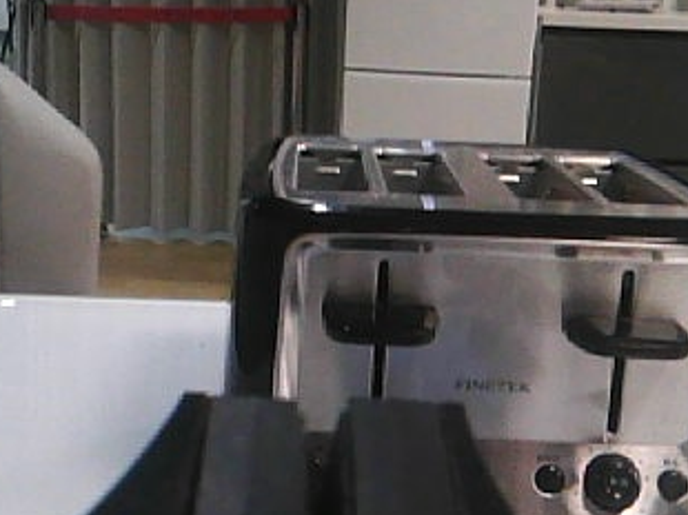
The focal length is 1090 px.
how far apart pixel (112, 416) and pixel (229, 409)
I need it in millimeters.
About 595 mm

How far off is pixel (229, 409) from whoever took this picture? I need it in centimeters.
About 11.5 cm

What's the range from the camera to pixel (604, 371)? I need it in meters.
About 0.524 m

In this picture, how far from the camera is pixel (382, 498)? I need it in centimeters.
About 9.8 cm

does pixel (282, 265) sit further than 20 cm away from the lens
Yes

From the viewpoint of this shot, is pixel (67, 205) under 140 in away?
Yes

